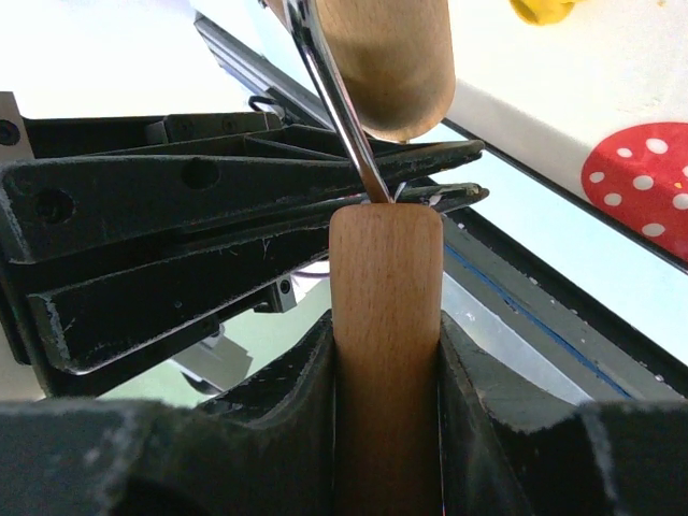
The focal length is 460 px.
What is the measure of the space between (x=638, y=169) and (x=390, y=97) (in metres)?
0.115

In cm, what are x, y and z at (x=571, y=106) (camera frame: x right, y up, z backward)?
(9.5, 6.3, -18.4)

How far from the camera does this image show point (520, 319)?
0.400 m

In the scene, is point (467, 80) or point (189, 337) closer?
point (189, 337)

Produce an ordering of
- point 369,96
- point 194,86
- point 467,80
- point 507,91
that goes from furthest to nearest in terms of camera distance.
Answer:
point 194,86
point 467,80
point 507,91
point 369,96

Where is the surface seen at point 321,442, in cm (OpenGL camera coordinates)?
(-0.4, -3.4, -8.5)

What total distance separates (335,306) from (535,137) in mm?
152

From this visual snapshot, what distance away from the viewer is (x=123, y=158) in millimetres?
116

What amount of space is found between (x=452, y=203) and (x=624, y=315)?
19.2cm

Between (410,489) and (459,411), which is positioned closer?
(459,411)

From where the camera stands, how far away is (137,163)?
0.383 ft

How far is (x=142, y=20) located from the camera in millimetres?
655

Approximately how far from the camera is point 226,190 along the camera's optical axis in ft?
0.414

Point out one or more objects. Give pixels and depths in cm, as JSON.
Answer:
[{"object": "wooden handle", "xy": [386, 312], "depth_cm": 10.5}]

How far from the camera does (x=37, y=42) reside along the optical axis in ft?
1.978

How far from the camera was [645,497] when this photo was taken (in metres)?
0.028

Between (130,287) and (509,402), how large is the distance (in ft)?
0.307

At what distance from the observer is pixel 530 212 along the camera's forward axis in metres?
0.276
